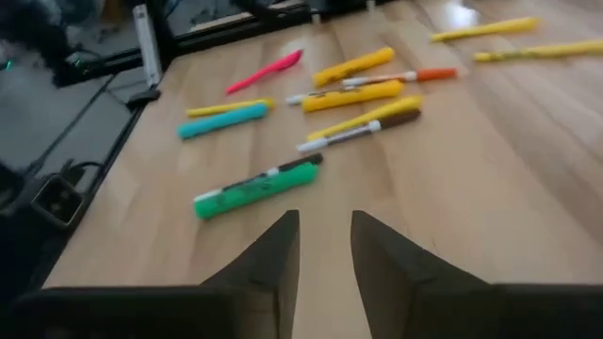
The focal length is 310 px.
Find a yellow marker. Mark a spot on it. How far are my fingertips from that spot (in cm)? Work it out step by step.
Where the fingertips would meet: at (328, 224), depth ≈ 10.9 cm
Yellow marker: at (380, 56), depth ≈ 42.4 cm
Forward = object depth - fingertip depth = 42.4 - 10.9 = 31.5 cm
Right of the fingertips ≈ 10.2 cm
Down from the fingertips ≈ -17.8 cm
Distance = √(forward² + right² + down²) = √(31.5² + 10.2² + (-17.8)²) = 37.6 cm
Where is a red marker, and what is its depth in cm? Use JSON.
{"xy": [289, 60], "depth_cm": 48.2}
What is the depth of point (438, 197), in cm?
25.5
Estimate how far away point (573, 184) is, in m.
0.236
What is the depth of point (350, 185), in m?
0.286
